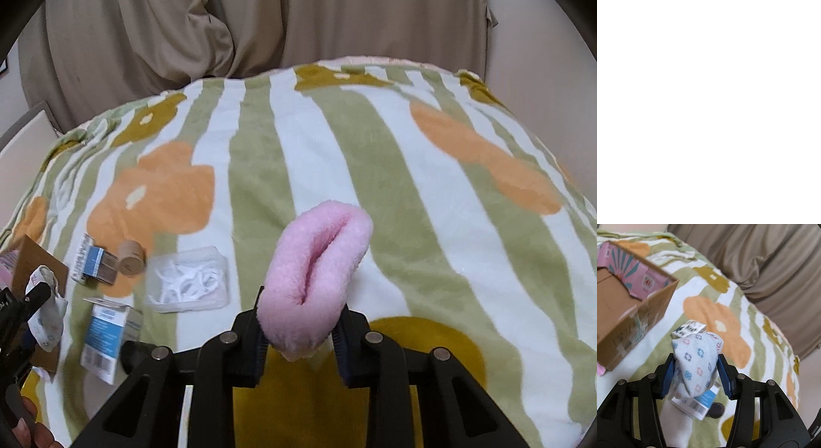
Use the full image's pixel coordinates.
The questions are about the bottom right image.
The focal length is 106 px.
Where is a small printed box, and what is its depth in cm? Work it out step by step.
Pixel: (687, 328)
Endpoints: (671, 332), (704, 324)
Apparent span = sqrt((704 - 671)**2 + (332 - 324)**2) = 34 px
Actual span ~ 7.1 cm
Depth = focal length * actual span / apparent span = 106 * 7.1 / 34 = 22.1 cm
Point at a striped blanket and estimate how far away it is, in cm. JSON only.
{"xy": [662, 344], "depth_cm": 20.1}
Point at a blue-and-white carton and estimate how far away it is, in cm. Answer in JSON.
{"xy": [698, 403], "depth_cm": 14.7}
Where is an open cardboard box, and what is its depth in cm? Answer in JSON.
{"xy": [615, 306], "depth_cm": 18.3}
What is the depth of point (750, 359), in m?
0.298
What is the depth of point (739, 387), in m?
0.066
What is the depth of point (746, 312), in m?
0.556
